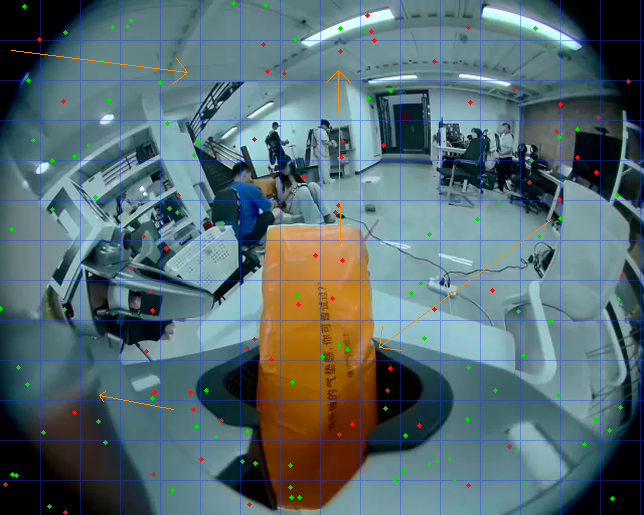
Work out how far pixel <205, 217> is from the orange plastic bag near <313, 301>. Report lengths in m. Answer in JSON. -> {"estimate_m": 2.58}
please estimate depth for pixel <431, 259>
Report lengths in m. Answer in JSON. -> {"estimate_m": 1.08}
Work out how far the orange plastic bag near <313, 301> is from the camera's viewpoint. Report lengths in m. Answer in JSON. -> {"estimate_m": 0.08}
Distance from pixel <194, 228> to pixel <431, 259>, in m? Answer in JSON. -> {"estimate_m": 2.50}
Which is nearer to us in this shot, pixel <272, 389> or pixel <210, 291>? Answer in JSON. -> {"estimate": "pixel <272, 389>"}
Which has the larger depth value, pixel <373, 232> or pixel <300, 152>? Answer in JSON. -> {"estimate": "pixel <300, 152>"}
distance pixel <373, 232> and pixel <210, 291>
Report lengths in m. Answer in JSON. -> {"estimate_m": 1.44}
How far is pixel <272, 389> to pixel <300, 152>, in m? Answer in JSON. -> {"estimate_m": 5.31}
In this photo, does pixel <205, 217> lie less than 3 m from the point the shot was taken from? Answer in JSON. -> {"estimate": true}
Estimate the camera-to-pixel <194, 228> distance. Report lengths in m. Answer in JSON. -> {"estimate_m": 1.51}
